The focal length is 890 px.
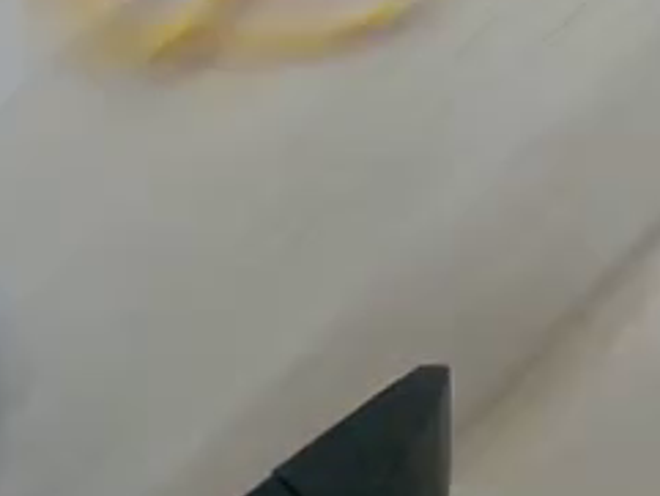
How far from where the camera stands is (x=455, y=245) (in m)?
0.17

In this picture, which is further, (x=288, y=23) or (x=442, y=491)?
(x=288, y=23)

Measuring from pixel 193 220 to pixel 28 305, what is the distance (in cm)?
3.5

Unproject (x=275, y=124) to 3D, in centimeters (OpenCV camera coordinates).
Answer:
(-1.0, -2.4, 17.7)

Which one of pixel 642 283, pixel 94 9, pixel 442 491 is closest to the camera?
pixel 442 491

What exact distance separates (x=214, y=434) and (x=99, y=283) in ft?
0.12

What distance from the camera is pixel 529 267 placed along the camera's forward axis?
167mm

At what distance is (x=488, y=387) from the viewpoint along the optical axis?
167 mm

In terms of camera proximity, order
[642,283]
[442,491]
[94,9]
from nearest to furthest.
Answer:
1. [442,491]
2. [642,283]
3. [94,9]

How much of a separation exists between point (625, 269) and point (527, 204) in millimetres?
23

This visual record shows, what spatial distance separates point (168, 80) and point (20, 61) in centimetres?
2.9

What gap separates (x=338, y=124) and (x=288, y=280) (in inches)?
1.24

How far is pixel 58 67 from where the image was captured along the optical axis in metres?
0.18

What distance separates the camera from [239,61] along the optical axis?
17.9 centimetres

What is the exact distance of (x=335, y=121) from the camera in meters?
0.17

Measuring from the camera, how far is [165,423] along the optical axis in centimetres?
17.7

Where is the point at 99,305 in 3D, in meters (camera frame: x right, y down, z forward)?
(-0.042, 0.011, 0.180)

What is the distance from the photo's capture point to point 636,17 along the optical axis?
0.17 meters

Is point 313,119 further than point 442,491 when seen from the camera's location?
Yes

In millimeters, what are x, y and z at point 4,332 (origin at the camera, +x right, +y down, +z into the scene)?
(-60, 16, 183)

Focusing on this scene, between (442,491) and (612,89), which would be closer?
(442,491)

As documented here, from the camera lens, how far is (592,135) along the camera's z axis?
6.55 inches

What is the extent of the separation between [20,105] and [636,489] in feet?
0.46
